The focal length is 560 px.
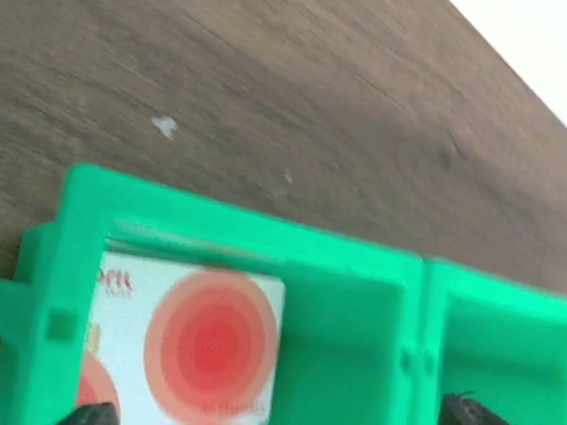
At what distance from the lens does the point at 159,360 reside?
0.593ft

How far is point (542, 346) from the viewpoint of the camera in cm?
26.0

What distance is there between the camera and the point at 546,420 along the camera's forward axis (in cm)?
25.2

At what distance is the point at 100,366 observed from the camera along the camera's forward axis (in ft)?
0.555

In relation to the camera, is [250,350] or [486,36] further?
[486,36]

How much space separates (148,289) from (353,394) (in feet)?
0.252

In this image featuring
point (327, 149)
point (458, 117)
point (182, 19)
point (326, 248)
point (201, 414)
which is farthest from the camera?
point (458, 117)

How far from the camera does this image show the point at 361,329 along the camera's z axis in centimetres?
18.8

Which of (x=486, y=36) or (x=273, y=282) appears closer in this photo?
(x=273, y=282)

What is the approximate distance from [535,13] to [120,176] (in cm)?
30.1

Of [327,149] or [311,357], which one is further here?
[327,149]

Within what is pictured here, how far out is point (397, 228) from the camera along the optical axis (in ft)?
0.986

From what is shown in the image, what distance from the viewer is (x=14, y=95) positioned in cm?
18.6

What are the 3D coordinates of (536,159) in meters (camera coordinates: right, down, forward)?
(0.179, -0.037, 0.396)

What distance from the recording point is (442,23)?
33.6cm

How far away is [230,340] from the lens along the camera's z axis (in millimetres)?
197

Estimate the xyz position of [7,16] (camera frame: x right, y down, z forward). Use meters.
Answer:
(-0.093, -0.066, 0.186)

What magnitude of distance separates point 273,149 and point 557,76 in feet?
0.781

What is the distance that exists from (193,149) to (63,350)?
124 mm

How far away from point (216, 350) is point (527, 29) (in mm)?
284

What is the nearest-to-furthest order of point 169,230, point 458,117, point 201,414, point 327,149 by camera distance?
point 169,230, point 201,414, point 327,149, point 458,117

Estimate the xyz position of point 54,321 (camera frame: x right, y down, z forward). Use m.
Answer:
(-0.048, 0.023, 0.115)

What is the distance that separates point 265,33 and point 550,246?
10.71 inches
